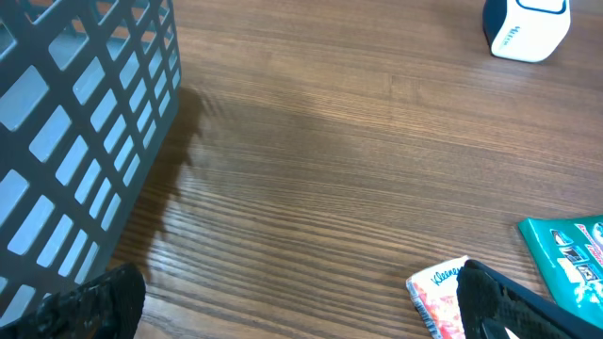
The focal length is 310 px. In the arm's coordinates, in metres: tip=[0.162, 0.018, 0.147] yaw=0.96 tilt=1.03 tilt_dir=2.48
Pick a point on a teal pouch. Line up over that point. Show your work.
Teal pouch: at (563, 241)
Going straight down, the gripper lands at: (279, 330)
Offset right in the image ≈ 0.258 m
Offset up in the image ≈ 0.076 m
Image right, in the arm's axes = (cos(yaw), sin(yaw)) = (cos(0.96), sin(0.96)) = (0.574, 0.819)
Image up, in the arm's axes = (-sin(yaw), cos(yaw)) = (-0.819, 0.574)
Move = offset right × image right + offset up × image up = 0.258 × (0.574, 0.819) + 0.076 × (-0.819, 0.574) = (0.086, 0.255) m
Goal = tip + move = (0.162, 0.018) + (0.086, 0.255) = (0.248, 0.273) m
Length of the move = √(0.086² + 0.255²) = 0.269 m
Already lined up (within 0.02 m)? 0.269 ≥ 0.02, so no
